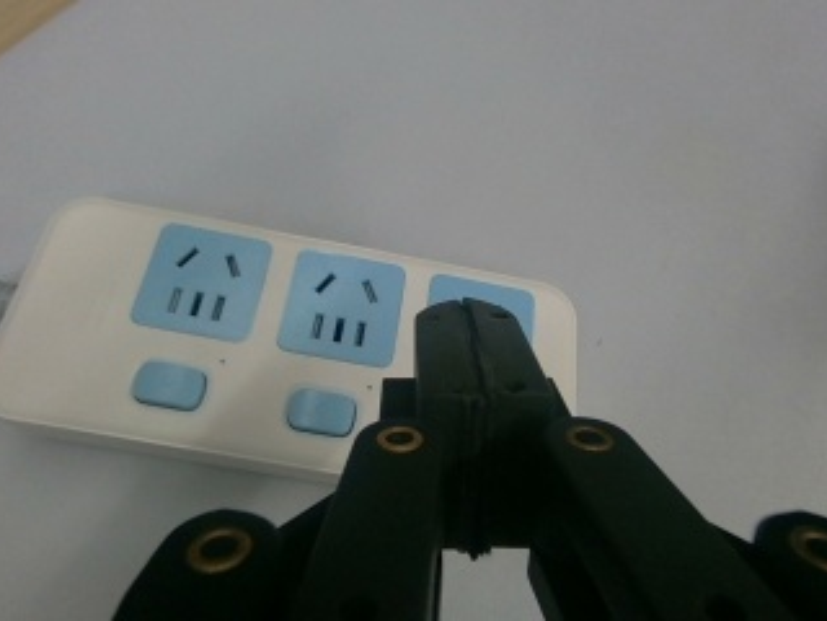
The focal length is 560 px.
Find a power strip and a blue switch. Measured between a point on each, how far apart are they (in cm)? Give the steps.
Power strip: at (205, 337), depth ≈ 16.0 cm
Blue switch: at (169, 384), depth ≈ 15.3 cm
Difference in the image plane ≈ 1.4 cm
Depth difference = 16.0 − 15.3 = 0.7 cm
Total distance = √(difference in the image plane² + depth difference²) = √(1.4² + 0.7²) = 1.6 cm
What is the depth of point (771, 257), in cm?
24.1
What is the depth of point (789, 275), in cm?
23.9
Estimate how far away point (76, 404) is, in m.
0.148
